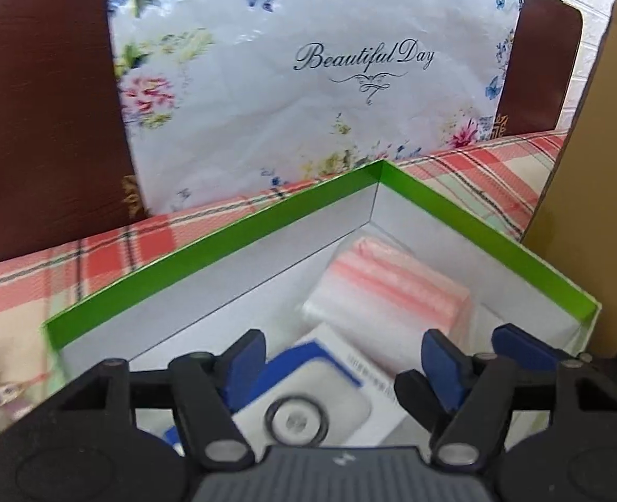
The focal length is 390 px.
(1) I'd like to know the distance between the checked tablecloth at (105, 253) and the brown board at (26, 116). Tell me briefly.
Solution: approx 5.5 inches
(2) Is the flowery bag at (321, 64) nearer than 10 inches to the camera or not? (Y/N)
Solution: N
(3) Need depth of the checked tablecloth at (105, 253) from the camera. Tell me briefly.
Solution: The camera is 12.3 inches from the checked tablecloth at (105, 253).
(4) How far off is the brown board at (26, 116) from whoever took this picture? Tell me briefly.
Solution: Maybe 9.6 inches.
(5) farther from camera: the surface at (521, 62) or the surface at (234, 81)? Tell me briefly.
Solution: It would be the surface at (521, 62).
